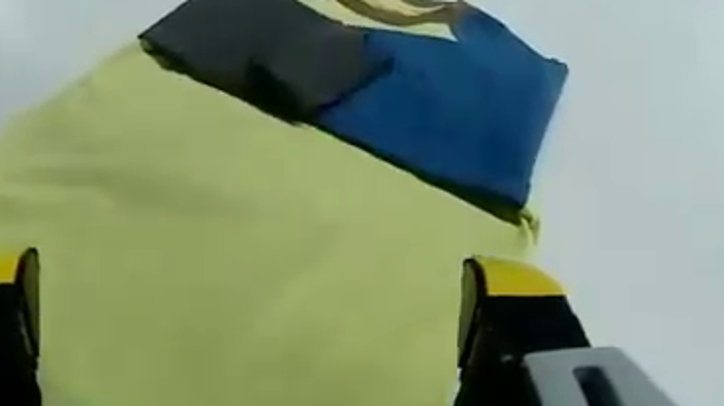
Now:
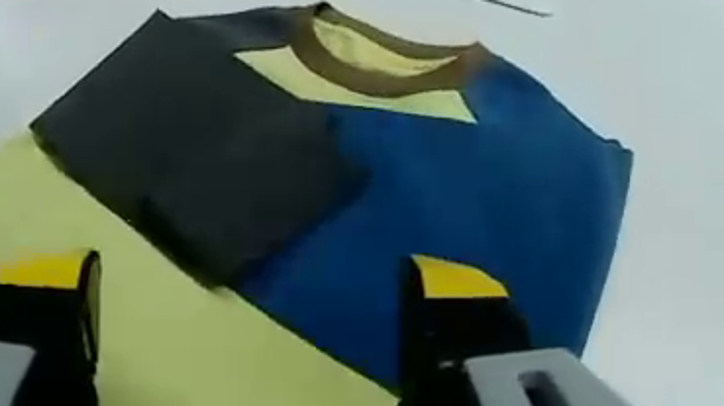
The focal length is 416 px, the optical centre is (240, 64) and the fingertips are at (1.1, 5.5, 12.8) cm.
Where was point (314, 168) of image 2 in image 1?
[360, 55]
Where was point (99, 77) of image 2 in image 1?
[192, 6]
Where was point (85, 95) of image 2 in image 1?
[183, 16]
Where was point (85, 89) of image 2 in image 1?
[182, 12]
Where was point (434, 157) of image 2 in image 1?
[431, 58]
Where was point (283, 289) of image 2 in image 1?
[343, 120]
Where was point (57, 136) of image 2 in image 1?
[163, 42]
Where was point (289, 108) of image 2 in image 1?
[336, 27]
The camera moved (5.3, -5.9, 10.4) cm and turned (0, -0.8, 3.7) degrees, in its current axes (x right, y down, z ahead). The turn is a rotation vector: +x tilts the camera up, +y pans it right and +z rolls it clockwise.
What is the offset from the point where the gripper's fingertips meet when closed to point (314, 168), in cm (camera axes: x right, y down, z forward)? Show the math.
In image 1: (360, 55)
Lens distortion: small
With the camera's turn undone = (360, 55) rotated by (0, 0.8, -3.7) degrees = (365, 47)
Shift in y = 47 − 168 = -121 px
Pixels from centre = 47 − 64 = -17 px
Depth = (focal length × move down − pixels from centre × move ahead) ÷ shift = (416 × (-5.9) − (-17) × 10.4) ÷ (-121) = (-2454.4 − (-176.8)) ÷ (-121) = -2277.6 ÷ (-121) = 18.8 cm
Right of the camera ≈ 3.5 cm
Down from the camera ≈ 4.9 cm
Offset = (right, down, depth) − fingertips = (3.5, 4.9, 18.8) − (1.1, 5.5, 12.8) = (2.4, -0.6, 6.0) cm
Is that point where the fingertips would close? no
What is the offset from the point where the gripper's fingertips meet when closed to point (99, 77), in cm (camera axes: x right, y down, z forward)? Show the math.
In image 1: (192, 6)
Lens distortion: small
With the camera's turn undone = (192, 6) rotated by (0, 0.8, -3.7) degrees = (194, 9)
Shift in x = 194 − 99 = 95 px
Pixels from centre = 194 − 240 = -46 px
Depth = (focal length × move right − pixels from centre × move ahead) ÷ shift = (416 × 5.3 − (-46) × 10.4) ÷ 95 = (2204.8 − (-478.4)) ÷ 95 = 2683.2 ÷ 95 = 28.2 cm
Right of the camera ≈ -10.0 cm
Down from the camera ≈ 0.9 cm
Offset = (right, down, depth) − fingertips = (-10.0, 0.9, 28.2) − (1.1, 5.5, 12.8) = (-11.1, -4.6, 15.4) cm
Is that point where the fingertips would close? no
